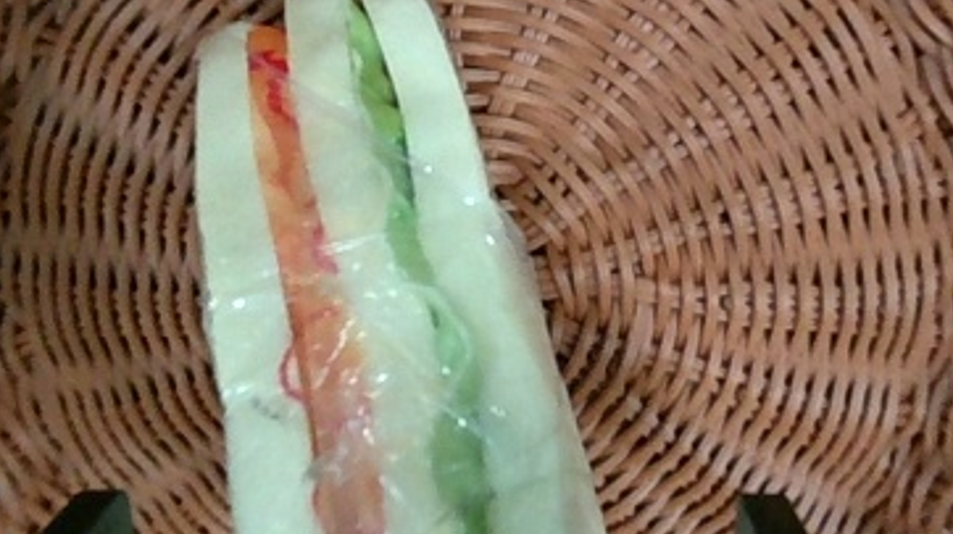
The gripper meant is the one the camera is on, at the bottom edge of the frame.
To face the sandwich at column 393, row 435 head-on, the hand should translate 0.6cm to the left and 1.9cm up.
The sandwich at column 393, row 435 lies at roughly 14.6cm from the camera.
